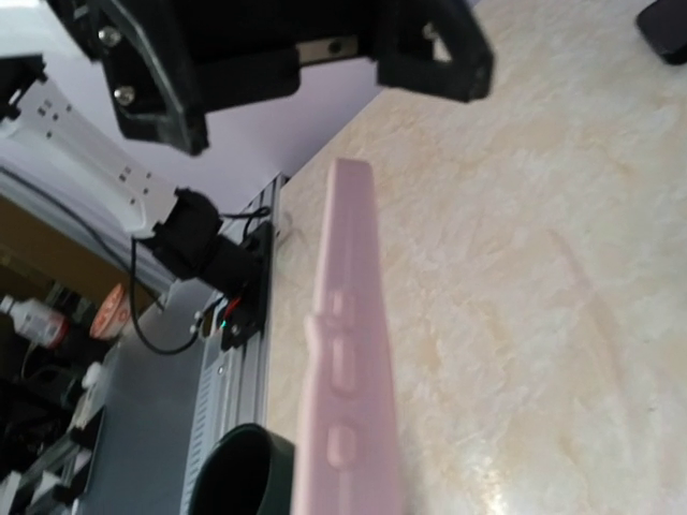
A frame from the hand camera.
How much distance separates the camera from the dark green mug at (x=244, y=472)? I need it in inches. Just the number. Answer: 13.9
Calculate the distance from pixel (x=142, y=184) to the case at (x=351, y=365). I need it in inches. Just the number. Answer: 21.2
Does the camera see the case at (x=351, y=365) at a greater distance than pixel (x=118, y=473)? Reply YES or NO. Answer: NO
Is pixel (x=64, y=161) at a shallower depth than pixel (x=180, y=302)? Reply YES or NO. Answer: YES
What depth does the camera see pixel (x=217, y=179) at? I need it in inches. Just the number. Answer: 33.5
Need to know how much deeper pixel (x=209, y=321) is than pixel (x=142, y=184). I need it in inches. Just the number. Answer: 5.6
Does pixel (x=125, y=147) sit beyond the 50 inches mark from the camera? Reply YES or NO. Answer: NO
